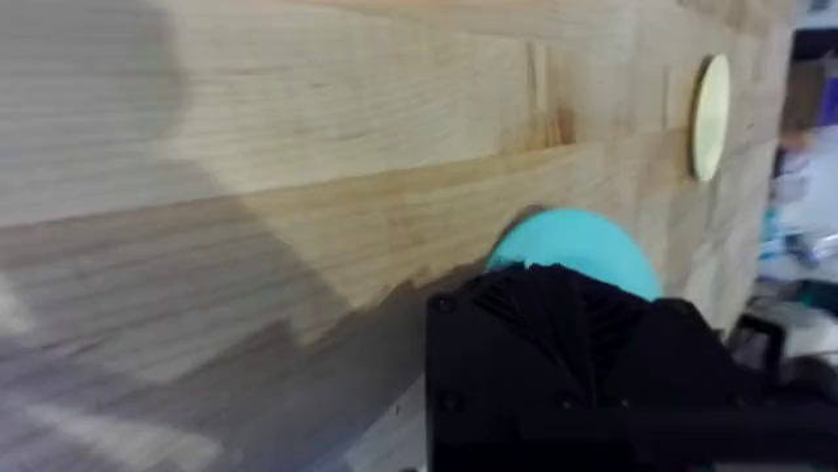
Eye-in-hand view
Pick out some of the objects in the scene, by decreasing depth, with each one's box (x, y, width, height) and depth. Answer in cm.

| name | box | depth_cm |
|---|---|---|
| yellow round disc | [691, 55, 40, 127] | 45.0 |
| turquoise round disc | [487, 210, 174, 90] | 20.1 |

